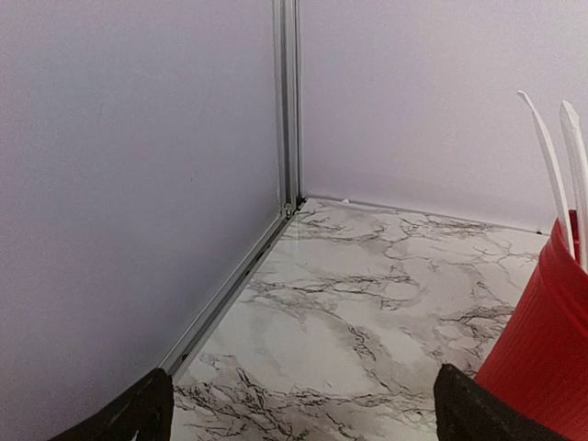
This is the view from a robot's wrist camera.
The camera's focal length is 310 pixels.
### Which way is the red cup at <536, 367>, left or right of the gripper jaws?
Right

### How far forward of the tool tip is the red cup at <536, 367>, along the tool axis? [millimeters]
Roughly 10 millimeters

